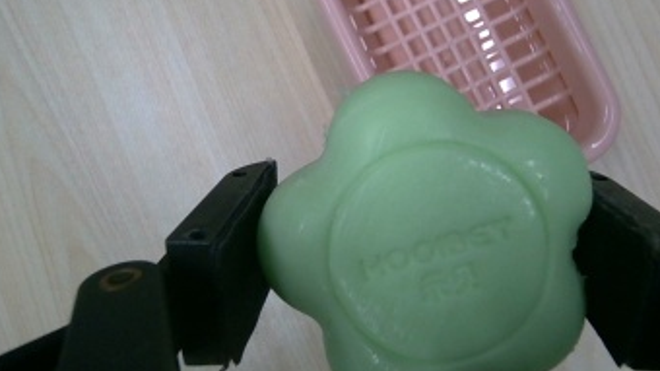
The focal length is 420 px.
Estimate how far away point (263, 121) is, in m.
0.19
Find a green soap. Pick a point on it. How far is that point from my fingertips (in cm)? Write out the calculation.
Where the fingertips would meet: pixel (403, 181), depth ≈ 11.2 cm
Green soap: pixel (418, 230), depth ≈ 6.8 cm
Forward = object depth − fingertip depth = 6.8 − 11.2 = -4.4 cm
Right of the fingertips ≈ -0.1 cm
Down from the fingertips ≈ 0.5 cm
Total distance = √(forward² + right² + down²) = √((-4.4)² + (-0.1)² + 0.5²) = 4.4 cm
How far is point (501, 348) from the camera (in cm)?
6.9
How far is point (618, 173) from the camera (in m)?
0.19
